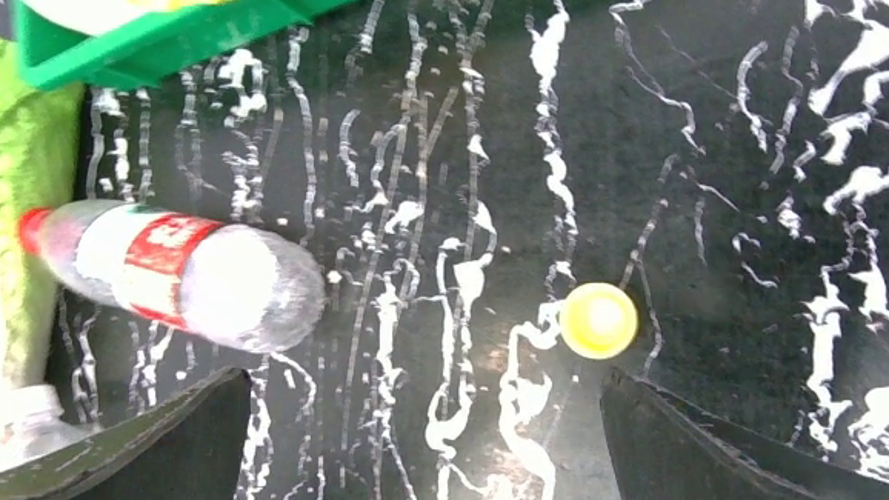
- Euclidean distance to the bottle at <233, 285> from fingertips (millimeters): 163
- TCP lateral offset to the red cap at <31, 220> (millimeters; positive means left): +253
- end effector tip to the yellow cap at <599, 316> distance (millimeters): 122
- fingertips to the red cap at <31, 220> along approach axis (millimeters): 206
